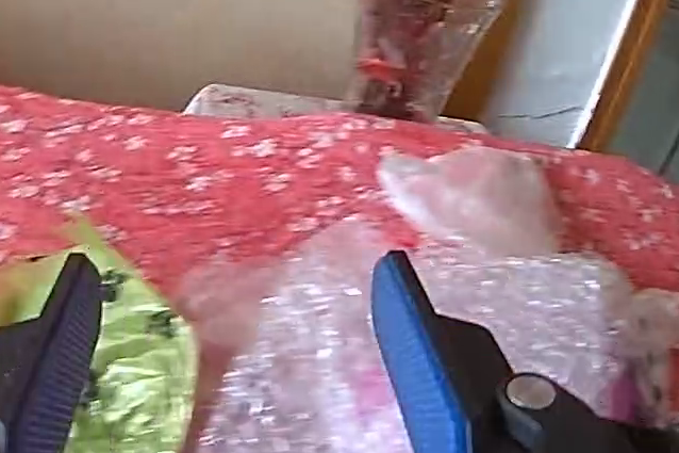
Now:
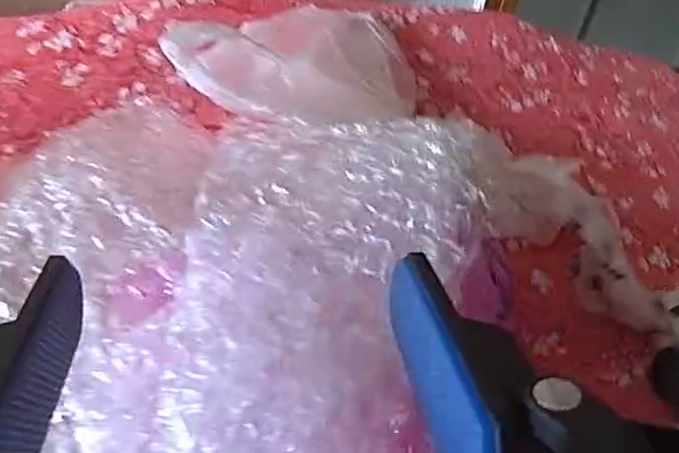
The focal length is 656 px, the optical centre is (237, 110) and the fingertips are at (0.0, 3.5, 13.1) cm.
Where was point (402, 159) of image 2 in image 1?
[570, 292]
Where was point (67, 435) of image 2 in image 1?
out of view
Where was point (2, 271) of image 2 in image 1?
[276, 357]
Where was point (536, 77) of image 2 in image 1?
[652, 220]
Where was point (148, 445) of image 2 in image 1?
out of view
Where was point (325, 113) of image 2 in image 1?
[496, 243]
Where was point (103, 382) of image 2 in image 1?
[360, 449]
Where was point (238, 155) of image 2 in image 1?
[445, 276]
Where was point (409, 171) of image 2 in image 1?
[576, 302]
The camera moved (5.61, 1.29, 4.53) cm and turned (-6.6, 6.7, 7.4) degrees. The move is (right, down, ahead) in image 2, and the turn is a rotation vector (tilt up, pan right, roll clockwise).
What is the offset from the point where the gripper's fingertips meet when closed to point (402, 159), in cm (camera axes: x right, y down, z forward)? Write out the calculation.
Match in image 1: (570, 292)
Lens distortion: too large to triangulate
Depth ≈ 19.1 cm
Right of the camera = (x - centre x) * depth / focal length = (402 - 237) * 19.1 / 656 = 4.8 cm
Down from the camera = (y - centre y) * depth / focal length = (159 - 110) * 19.1 / 656 = 1.4 cm
Offset = (right, down, depth) - fingertips = (4.8, 1.4, 19.1) - (0.0, 3.5, 13.1) = (4.8, -2.1, 6.0) cm
Between the fingers? no
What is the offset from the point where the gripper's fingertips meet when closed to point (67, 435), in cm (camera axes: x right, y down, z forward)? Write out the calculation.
Match in image 1: out of view, so can't triangulate
Depth ≈ 13.0 cm
Right of the camera ≈ -3.8 cm
Down from the camera ≈ 7.2 cm
Offset = (right, down, depth) - fingertips = (-3.8, 7.2, 13.0) - (0.0, 3.5, 13.1) = (-3.8, 3.7, -0.1) cm
Between the fingers? no
